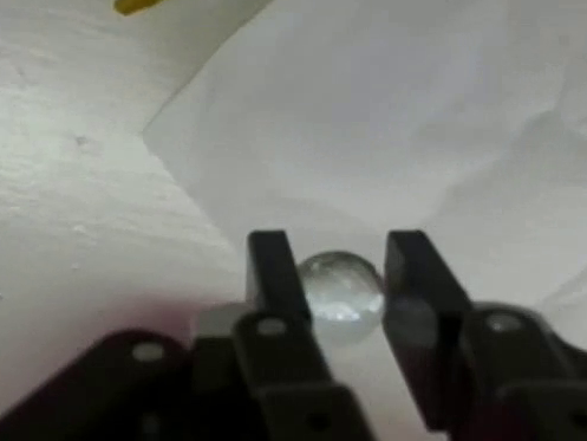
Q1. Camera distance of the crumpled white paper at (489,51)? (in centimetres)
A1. Its depth is about 21.2 centimetres.

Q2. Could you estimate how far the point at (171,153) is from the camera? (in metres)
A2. Estimated at 0.219 metres.

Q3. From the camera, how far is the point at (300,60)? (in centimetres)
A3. Approximately 21.0 centimetres.

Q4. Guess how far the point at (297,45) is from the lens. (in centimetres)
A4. I'd estimate 20.8 centimetres.

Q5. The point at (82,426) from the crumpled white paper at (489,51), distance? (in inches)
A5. approx 5.7 inches

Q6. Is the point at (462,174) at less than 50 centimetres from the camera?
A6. Yes.

